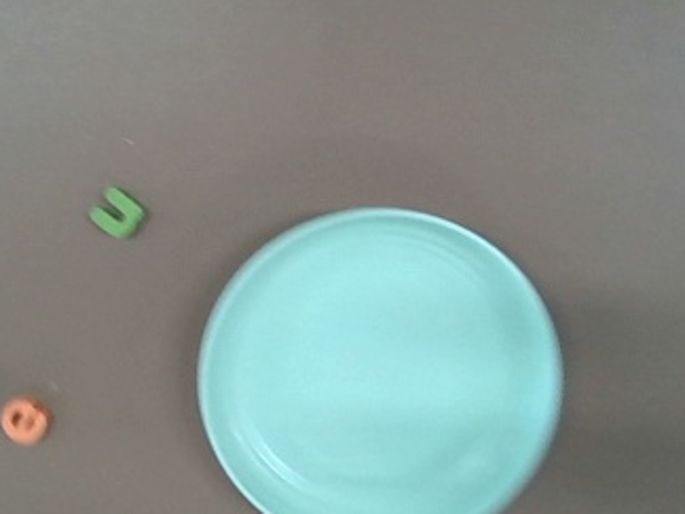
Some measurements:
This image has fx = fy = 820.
[INFO] the green plate span across: 20.2cm
[INFO] the green plate camera distance: 47.2cm
